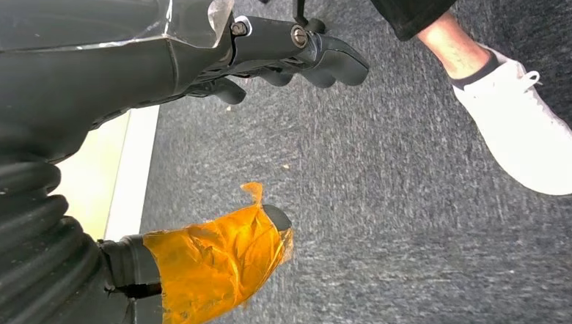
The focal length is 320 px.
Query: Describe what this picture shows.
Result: A black robotic hand, with orange tape wrapped around one digit, is held over a grey carpet near a person's foot in a white shoe.
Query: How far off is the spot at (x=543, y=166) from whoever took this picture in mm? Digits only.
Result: 419
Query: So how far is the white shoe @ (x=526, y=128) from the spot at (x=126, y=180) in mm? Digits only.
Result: 1144
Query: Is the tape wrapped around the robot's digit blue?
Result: No, it's orange.
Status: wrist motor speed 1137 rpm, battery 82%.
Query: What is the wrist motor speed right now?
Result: 1137 rpm
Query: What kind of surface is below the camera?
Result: It is a floor covered in dark grey, speckled carpet.
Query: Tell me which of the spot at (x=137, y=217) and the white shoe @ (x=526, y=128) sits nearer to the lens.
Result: white shoe @ (x=526, y=128)
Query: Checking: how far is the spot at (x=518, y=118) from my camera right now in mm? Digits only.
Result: 418
